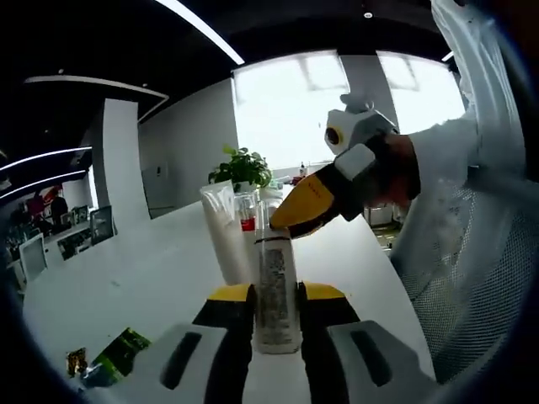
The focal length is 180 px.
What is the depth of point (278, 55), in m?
2.179
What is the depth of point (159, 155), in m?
2.935
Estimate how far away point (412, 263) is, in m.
0.214
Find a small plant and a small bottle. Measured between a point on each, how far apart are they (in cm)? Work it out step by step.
Small plant: at (246, 166), depth ≈ 102.0 cm
Small bottle: at (278, 334), depth ≈ 8.1 cm
Offset across the image ≈ 32.6 cm
Depth offset = 102.0 − 8.1 = 93.9 cm
Distance = √(offset across the image² + depth offset²) = √(32.6² + 93.9²) = 99.4 cm
